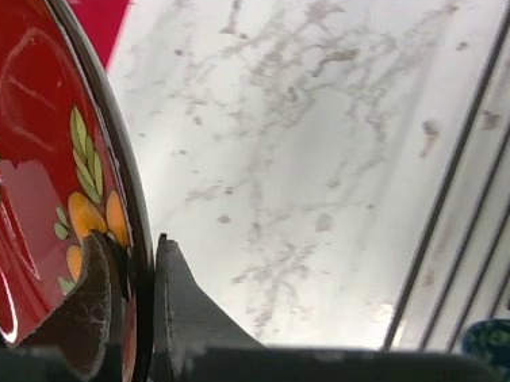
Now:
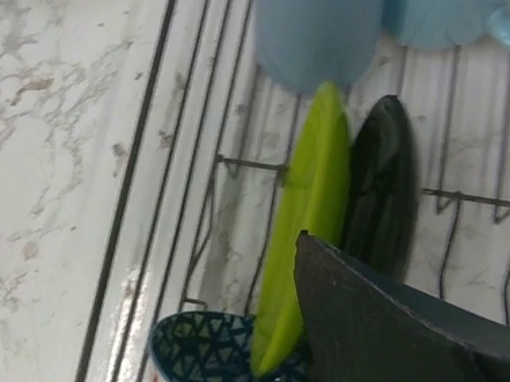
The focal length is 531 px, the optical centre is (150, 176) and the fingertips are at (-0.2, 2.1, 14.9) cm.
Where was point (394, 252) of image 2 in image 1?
out of view
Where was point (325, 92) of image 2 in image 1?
out of view
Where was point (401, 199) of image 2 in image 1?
out of view
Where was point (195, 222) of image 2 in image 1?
out of view
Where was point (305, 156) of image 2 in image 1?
out of view
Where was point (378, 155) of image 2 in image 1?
out of view
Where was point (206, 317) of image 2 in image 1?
out of view
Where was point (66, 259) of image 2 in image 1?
[360, 237]
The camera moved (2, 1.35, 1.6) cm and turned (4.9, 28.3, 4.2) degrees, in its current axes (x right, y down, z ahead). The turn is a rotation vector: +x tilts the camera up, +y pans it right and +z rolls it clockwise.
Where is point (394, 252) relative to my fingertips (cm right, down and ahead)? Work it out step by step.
Match in image 1: out of view, so can't triangulate
Depth ≈ 21.9 cm
Right of the camera ≈ 10.2 cm
Down from the camera ≈ 3.2 cm
Offset = (right, down, depth) - fingertips = (10.2, 3.2, 21.9) - (-0.2, 2.1, 14.9) = (10.4, 1.1, 7.0) cm
Would the fingertips close on that exact spot? no
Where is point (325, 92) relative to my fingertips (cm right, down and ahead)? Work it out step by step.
Match in image 1: out of view, so can't triangulate
Depth ≈ 25.3 cm
Right of the camera = (x - centre x) × depth / focal length = (325 - 150) × 25.3 / 531 = 8.3 cm
Down from the camera = (y - centre y) × depth / focal length = (92 - 176) × 25.3 / 531 = -4.0 cm
Offset = (right, down, depth) - fingertips = (8.3, -4.0, 25.3) - (-0.2, 2.1, 14.9) = (8.5, -6.1, 10.4) cm
Would the fingertips close on that exact spot? no
